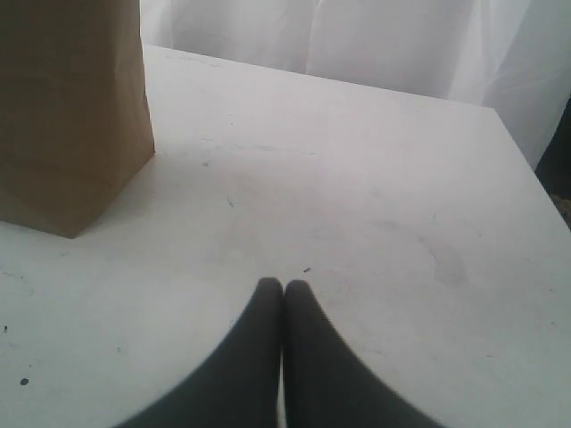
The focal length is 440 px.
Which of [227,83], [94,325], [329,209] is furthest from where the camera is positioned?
[227,83]

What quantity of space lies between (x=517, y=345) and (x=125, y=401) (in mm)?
257

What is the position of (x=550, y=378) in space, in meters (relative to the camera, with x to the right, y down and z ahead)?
(0.173, 0.120, 0.288)

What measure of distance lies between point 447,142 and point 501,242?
19.1 cm

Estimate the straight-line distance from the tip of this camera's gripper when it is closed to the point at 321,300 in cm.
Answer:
20.8

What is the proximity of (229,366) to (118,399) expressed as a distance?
0.683ft

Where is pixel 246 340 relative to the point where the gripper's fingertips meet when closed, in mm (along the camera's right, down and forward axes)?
(-7, -4, -36)

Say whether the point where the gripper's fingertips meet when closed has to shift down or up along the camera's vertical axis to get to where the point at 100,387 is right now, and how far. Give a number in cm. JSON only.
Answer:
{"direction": "down", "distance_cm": 7.7}

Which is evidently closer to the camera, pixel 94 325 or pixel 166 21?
pixel 94 325

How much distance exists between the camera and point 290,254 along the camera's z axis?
14.04 inches

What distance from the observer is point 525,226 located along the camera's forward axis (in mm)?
427

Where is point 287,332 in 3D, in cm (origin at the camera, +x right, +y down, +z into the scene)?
(0.1, 2.9, 9.3)

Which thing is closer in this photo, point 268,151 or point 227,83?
point 268,151

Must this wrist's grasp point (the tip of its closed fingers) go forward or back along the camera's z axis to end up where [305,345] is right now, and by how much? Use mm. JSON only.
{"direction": "back", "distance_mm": 36}

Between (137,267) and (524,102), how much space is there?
631 mm

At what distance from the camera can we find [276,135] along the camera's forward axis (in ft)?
1.700

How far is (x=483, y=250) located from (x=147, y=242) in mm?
286

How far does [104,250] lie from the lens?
33.8 centimetres

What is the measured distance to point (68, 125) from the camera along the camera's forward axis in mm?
297

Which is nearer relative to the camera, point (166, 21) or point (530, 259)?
point (530, 259)

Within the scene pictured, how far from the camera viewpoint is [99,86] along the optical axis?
0.293 m

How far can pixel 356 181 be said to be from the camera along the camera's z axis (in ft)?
1.504

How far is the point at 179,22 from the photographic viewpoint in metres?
0.737

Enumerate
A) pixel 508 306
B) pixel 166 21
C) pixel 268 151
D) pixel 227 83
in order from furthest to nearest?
pixel 166 21 → pixel 227 83 → pixel 268 151 → pixel 508 306

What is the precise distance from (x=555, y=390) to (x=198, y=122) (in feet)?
1.382

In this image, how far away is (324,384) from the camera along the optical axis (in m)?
0.071

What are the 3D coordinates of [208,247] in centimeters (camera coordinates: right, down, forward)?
(-6.1, 4.2, 35.2)
